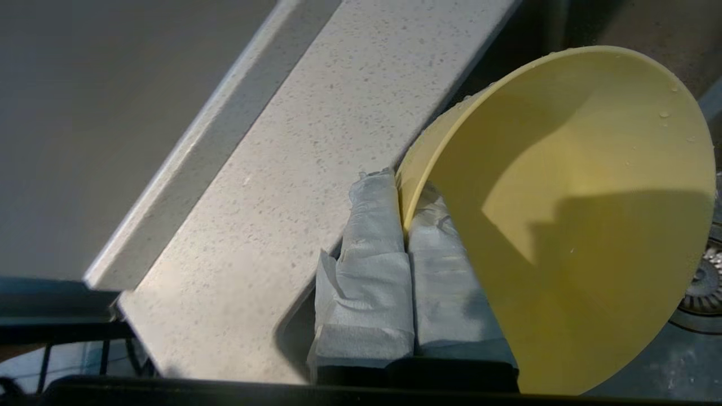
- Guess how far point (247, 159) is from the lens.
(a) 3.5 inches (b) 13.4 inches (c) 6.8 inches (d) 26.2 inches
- b
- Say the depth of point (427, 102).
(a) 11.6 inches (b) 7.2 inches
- a
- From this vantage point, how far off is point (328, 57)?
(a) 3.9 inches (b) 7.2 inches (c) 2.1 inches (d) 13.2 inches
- d
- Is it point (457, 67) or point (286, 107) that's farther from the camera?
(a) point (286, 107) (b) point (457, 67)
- a
